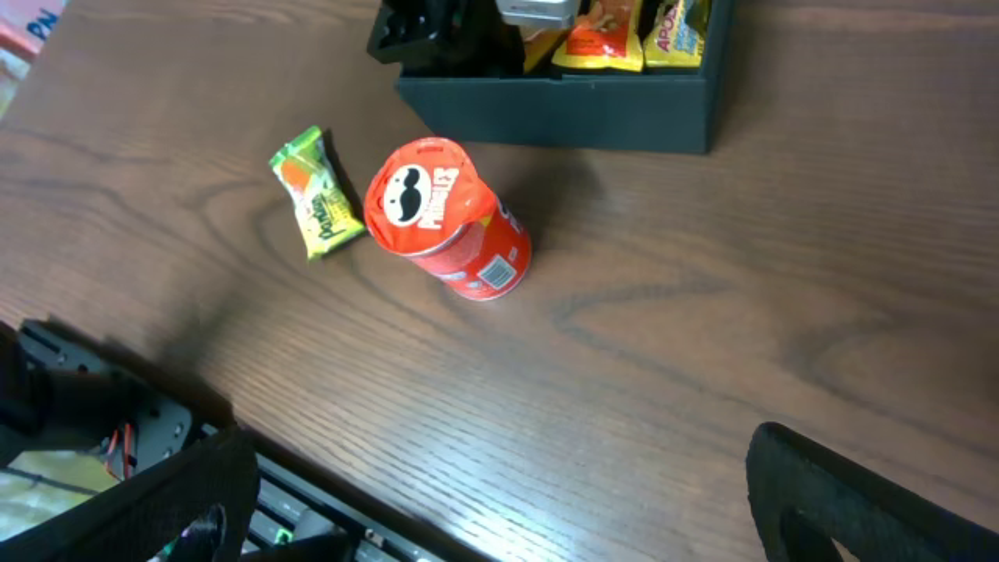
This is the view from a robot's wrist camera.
Seen from the camera, is the motion left or right when the hand shifts sideways from where the yellow Apollo packet near x=675, y=44 is to where the green packet near x=300, y=163 is?
Left
Which is nearer the left edge of the frame, the yellow Apollo packet near x=675, y=44 or the green packet near x=300, y=163?
The green packet
